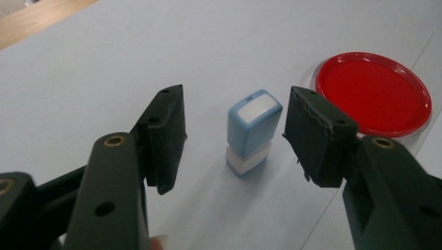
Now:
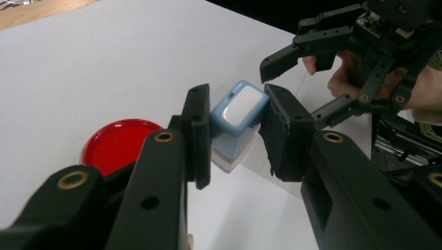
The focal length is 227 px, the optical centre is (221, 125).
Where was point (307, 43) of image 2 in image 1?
moved
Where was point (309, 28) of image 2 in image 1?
moved
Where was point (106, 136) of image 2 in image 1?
[333, 72]
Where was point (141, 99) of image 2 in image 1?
[342, 33]
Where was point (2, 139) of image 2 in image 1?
[217, 69]
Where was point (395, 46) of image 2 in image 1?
out of view
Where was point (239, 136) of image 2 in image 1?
moved
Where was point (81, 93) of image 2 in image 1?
[273, 24]
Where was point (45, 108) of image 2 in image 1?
[244, 40]
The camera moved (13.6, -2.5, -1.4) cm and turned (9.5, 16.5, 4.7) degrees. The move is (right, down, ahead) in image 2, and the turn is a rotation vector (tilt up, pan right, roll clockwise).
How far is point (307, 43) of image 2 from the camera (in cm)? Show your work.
In image 1: it moved, so can't triangulate
Estimated depth ≈ 20.6 cm
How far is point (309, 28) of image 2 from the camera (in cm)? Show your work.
In image 1: it moved, so can't triangulate
Estimated depth ≈ 21.7 cm
